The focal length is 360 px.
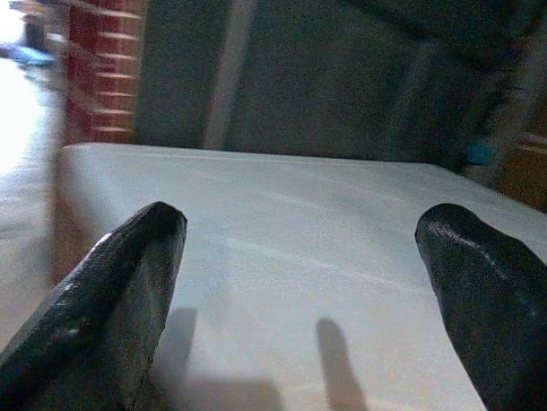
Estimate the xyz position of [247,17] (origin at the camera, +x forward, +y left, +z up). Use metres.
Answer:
(0.408, 0.030, 0.216)

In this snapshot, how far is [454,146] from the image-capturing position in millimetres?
901

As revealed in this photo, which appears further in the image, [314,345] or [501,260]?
[314,345]

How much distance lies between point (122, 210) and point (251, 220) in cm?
11.0

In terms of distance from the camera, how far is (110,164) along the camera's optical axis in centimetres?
35.8

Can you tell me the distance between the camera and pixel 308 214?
37.3cm

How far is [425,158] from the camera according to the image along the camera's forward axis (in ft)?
2.834

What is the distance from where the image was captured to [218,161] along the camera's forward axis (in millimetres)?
447

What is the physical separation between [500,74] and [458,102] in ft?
0.488

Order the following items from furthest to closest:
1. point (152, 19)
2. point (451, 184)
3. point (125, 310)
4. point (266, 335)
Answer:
point (451, 184) → point (152, 19) → point (266, 335) → point (125, 310)

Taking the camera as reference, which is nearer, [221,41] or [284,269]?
[284,269]

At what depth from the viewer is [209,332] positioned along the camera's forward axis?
0.634ft

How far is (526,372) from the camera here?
6.4 centimetres

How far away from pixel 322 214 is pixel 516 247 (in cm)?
30.9

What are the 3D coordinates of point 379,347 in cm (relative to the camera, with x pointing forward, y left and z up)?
(21.8, -6.4, -8.5)

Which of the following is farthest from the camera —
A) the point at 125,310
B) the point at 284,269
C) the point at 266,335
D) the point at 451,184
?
the point at 451,184

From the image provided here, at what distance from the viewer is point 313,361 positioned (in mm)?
197

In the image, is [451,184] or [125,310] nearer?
[125,310]

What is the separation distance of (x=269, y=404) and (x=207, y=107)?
35.1 cm

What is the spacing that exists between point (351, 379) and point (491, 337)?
0.450ft

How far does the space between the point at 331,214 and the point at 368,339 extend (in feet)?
0.598

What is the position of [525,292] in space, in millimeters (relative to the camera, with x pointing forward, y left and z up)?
(65, -45, -16)

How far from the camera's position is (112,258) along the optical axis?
6.7cm
